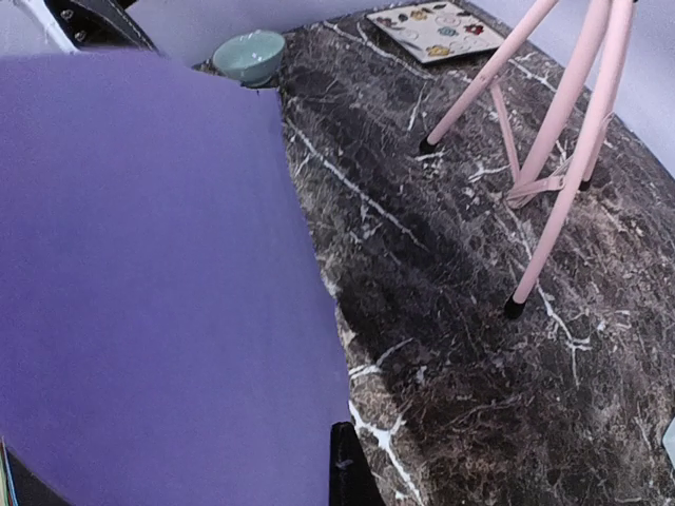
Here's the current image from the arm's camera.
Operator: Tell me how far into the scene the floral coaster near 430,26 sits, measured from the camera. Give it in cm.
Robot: 57.6 cm.
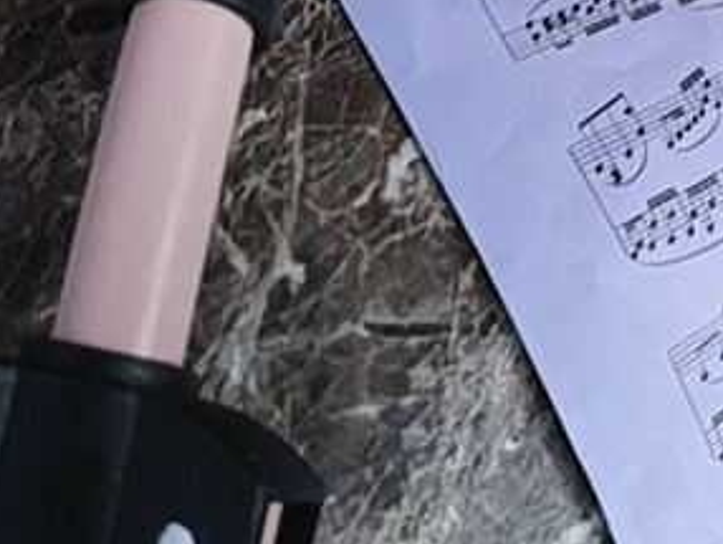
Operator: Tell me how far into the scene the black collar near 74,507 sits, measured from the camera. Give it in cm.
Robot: 9.6 cm.
